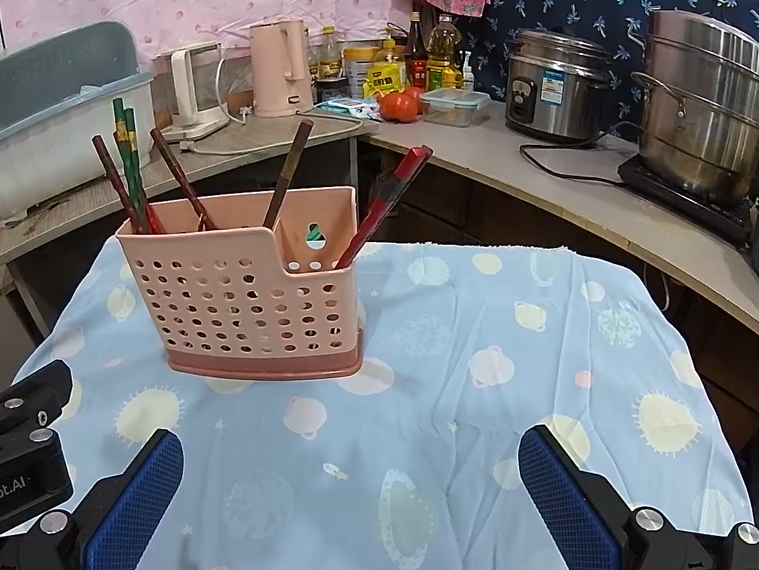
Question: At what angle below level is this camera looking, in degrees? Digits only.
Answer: 37

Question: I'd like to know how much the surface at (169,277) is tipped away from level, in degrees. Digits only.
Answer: 88

